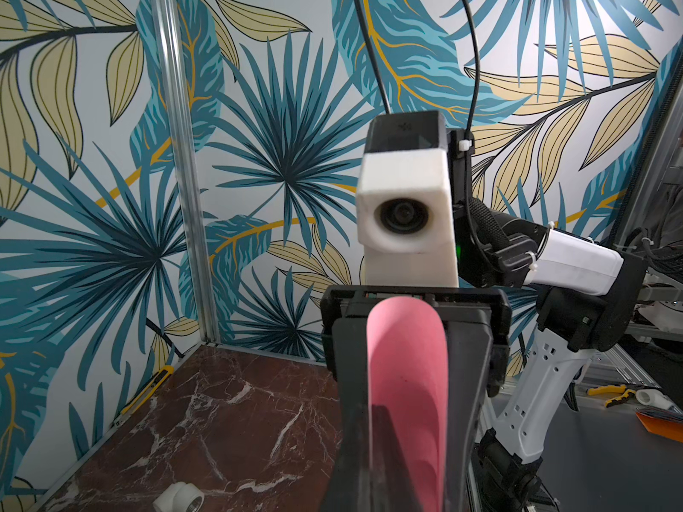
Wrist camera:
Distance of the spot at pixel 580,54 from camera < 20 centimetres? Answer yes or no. No.
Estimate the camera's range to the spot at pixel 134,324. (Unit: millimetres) I'd say 695 millimetres.
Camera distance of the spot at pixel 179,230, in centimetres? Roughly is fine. About 79 centimetres from the camera.
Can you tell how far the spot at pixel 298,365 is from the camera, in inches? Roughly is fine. Looks like 32 inches.
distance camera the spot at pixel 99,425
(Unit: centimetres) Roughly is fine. That's 64 centimetres.
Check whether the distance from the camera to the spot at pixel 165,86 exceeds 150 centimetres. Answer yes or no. No.
